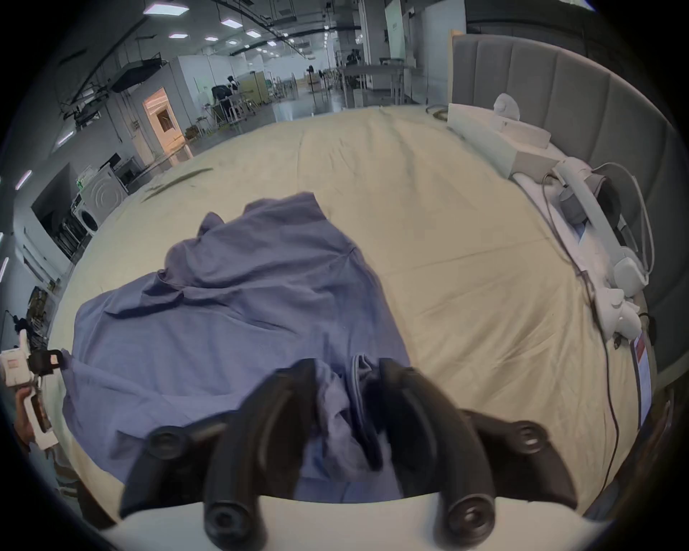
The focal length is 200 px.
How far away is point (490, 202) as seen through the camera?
0.744 ft

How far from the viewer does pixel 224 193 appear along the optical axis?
1.032 ft

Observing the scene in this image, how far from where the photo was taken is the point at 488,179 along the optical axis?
0.849 feet

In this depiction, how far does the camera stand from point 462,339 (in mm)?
139

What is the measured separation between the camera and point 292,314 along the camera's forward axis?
0.499ft

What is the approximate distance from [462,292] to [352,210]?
15.3 cm

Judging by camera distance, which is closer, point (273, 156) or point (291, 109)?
point (273, 156)

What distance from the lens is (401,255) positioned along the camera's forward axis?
0.191 m

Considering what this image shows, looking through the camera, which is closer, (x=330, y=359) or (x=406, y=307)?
(x=330, y=359)

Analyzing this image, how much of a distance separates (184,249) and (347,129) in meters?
0.459

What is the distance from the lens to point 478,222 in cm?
20.6

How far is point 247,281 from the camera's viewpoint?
178 millimetres

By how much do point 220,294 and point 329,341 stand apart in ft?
0.381

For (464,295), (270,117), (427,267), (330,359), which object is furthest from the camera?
(270,117)

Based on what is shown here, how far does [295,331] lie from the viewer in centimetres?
14.6

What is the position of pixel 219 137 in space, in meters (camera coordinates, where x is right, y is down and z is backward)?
(-2.616, -2.879, -3.092)

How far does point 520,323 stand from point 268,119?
4602 mm

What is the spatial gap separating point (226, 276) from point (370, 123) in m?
0.527

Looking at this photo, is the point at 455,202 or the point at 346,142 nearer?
the point at 455,202

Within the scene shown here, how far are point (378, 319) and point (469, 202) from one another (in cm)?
21.0

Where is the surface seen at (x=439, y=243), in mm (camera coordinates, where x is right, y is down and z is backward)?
(98, -33, -194)

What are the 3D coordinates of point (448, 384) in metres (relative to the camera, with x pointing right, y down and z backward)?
(0.076, 0.079, -0.122)

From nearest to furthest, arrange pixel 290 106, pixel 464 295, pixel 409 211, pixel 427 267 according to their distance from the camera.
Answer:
pixel 464 295 < pixel 427 267 < pixel 409 211 < pixel 290 106
